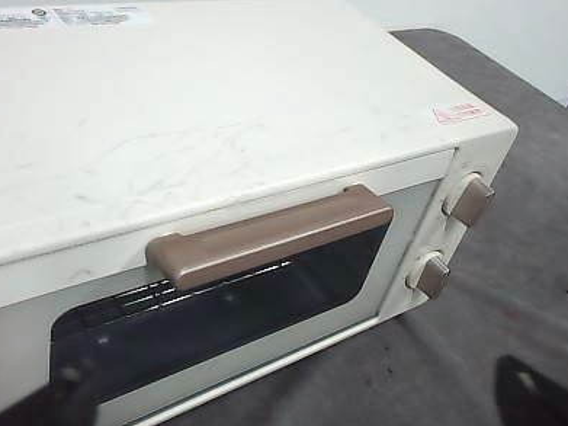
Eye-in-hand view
nearest pick (point (549, 301), the oven at (159, 176)):
The oven at (159, 176).
point (401, 354) depth value:
0.539 m.
point (115, 51) observed depth:
0.386 m.
closest between point (236, 38) and point (189, 101):
Point (189, 101).
depth to point (60, 143):
0.308 m.
point (69, 204) z distance from camera:
0.279 m.
